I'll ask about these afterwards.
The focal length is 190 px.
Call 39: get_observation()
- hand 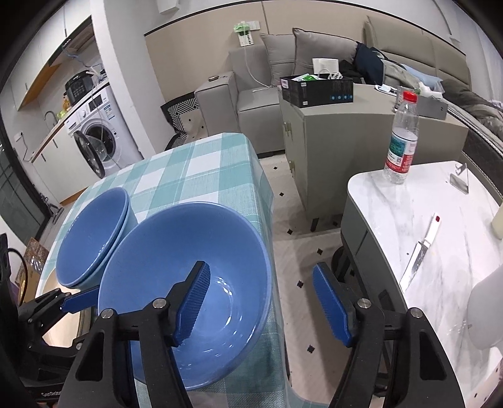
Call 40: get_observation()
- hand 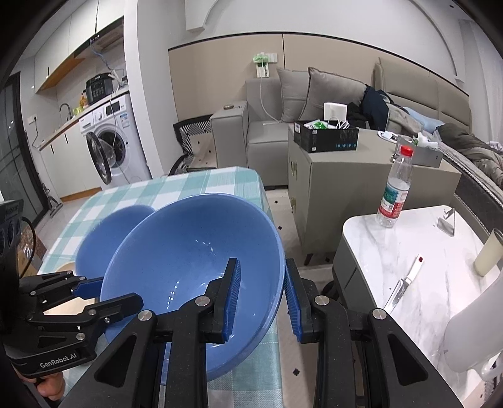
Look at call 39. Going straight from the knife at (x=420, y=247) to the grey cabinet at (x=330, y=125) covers 33.5 cm.
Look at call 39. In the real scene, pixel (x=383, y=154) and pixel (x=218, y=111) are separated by 81.8 cm, point to point.
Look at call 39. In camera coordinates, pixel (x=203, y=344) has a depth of 15.1 cm.
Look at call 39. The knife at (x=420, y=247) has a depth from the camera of 26.3 cm.
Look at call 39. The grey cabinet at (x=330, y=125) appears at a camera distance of 40.1 cm.
